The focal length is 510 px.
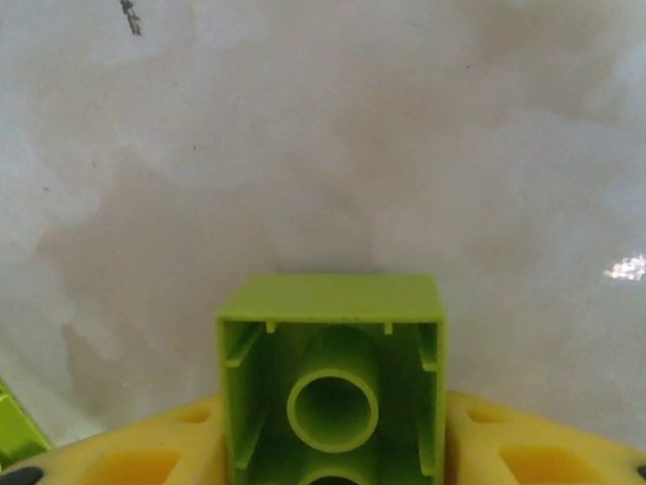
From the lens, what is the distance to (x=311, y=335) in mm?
84

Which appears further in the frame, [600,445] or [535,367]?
[535,367]

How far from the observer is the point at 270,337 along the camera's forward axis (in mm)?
85

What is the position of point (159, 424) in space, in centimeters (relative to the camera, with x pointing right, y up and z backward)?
(-2.5, -2.7, -7.7)

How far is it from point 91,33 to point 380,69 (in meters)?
0.051

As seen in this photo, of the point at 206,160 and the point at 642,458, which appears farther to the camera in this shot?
the point at 206,160

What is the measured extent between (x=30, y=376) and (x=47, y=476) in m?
0.048

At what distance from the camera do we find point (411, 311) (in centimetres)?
7.0

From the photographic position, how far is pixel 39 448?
109 mm

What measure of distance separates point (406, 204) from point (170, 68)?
47 millimetres

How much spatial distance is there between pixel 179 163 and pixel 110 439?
0.046 meters

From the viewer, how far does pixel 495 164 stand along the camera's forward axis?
0.082 m

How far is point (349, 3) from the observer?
80mm

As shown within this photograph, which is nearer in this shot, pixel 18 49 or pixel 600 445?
pixel 600 445

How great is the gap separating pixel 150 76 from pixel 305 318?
0.051 meters

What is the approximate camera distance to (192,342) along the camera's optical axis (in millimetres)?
98

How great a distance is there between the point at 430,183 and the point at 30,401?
9.2 cm

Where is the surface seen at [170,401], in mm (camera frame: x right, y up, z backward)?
(-30, -31, -101)

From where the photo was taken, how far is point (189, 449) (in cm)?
7.0

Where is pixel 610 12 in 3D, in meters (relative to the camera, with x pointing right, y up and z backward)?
(0.045, 0.036, -0.075)

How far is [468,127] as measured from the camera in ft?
0.268
